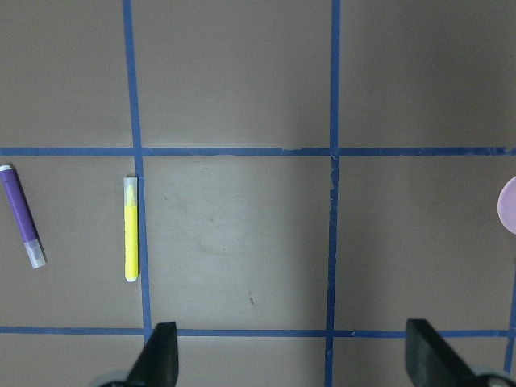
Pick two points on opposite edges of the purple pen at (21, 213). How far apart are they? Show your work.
Actual span ~ 13.5 cm
Endpoints: (4, 165), (40, 266)
Span in the image = sqrt((40 - 4)**2 + (266 - 165)**2) = 107 px
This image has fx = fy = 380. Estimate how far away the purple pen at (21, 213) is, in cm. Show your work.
Distance from the camera = focal length * actual span / span in the image = 380 * 13.5 / 107 = 47.9 cm
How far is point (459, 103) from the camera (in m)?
0.440
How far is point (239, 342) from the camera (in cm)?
51.5
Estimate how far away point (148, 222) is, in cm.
47.8
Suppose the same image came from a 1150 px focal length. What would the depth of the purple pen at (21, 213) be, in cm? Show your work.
Distance from the camera = focal length * actual span / span in the image = 1150 * 13.5 / 107 = 145.1 cm
